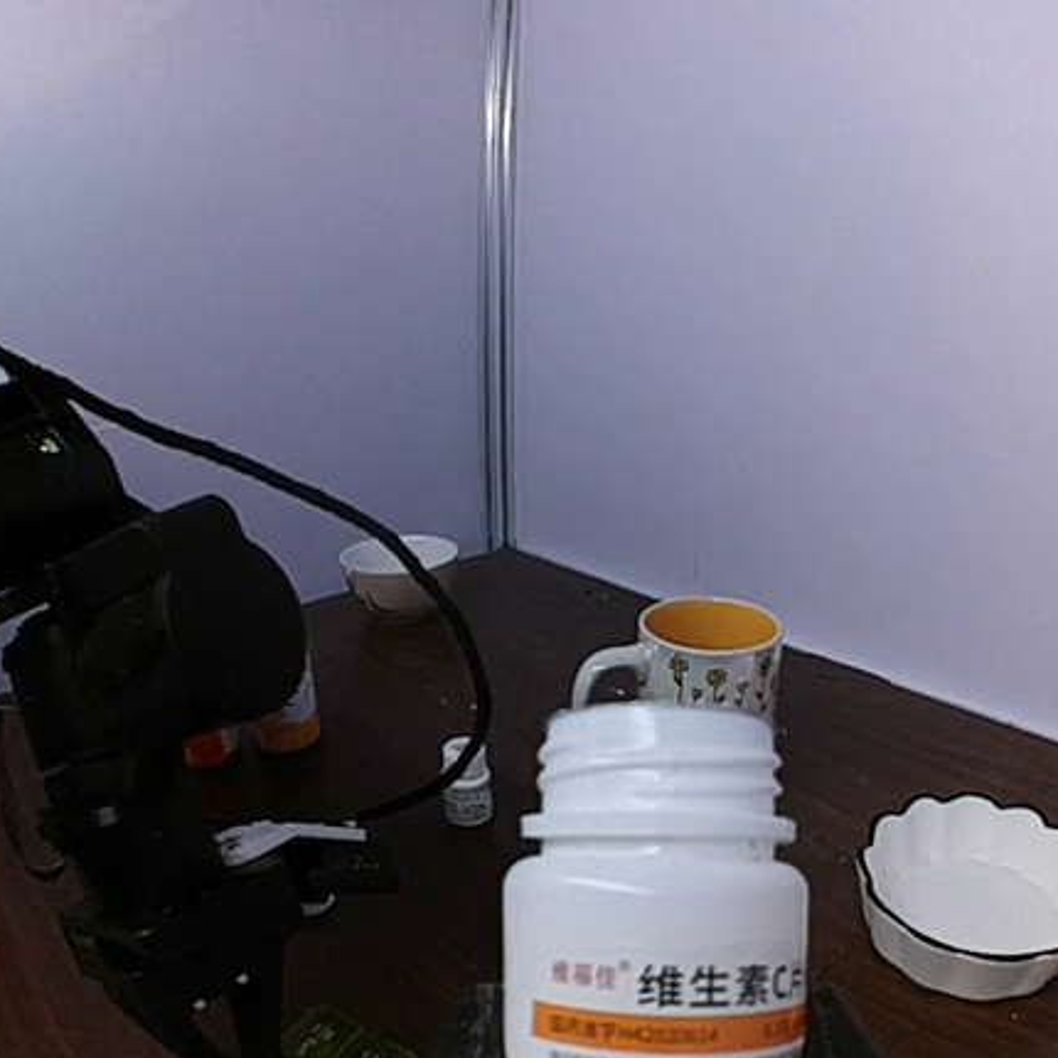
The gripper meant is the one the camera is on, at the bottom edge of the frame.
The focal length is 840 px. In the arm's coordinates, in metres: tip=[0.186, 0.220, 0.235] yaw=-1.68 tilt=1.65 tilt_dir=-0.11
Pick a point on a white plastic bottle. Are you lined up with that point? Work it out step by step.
White plastic bottle: pixel (658, 946)
Spot straight below the gripper: (659, 1032)
Gap right in the picture ≈ -0.001 m
Gap up in the picture ≈ -0.009 m, ignoring height (the point only appears above the landing spot because of the viewpoint)
Picture right, in the arm's axes = (cos(yaw), sin(yaw)) = (cos(-1.68), sin(-1.68)) = (-0.109, -0.994)
Picture up, in the arm's axes = (-sin(yaw), cos(yaw)) = (0.994, -0.109)
Move = gap right × picture right + gap up × picture up = -0.001 × (-0.109, -0.994) + (-0.009) × (0.994, -0.109) = (-0.009, 0.002) m
Target = tip + move = (0.186, 0.220) + (-0.009, 0.002) = (0.177, 0.222) m
Length of the move = √((-0.009)² + 0.002²) = 0.009 m
Lined up (within 0.02 m)? 0.009 < 0.02, so yes
